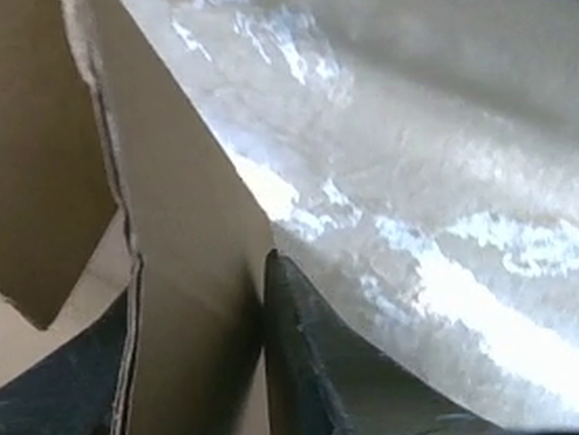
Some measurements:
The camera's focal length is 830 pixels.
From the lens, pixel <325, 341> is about 10.2 centimetres away.
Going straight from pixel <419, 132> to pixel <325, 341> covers 11.0 centimetres.
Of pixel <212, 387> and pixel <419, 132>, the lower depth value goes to pixel <212, 387>.
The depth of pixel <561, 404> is 18.7 centimetres.
